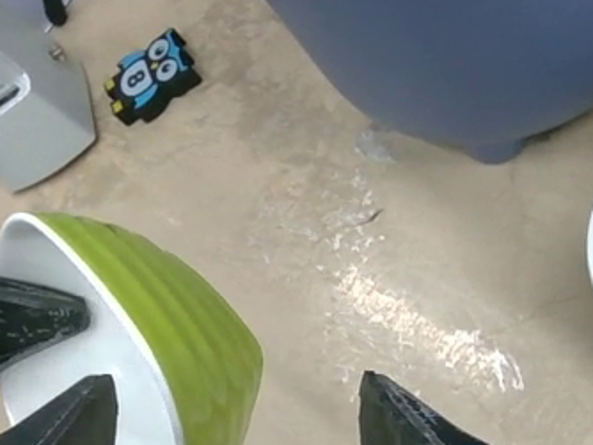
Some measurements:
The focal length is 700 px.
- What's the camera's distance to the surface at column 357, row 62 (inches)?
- 13.2 in.
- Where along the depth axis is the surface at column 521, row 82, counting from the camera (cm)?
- 32.4 cm.
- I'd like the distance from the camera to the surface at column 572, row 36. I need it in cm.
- 30.1 cm.
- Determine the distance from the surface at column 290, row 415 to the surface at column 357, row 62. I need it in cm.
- 19.6 cm.
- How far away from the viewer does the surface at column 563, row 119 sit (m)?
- 0.366 m.
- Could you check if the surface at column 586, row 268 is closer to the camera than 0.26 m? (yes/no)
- No.
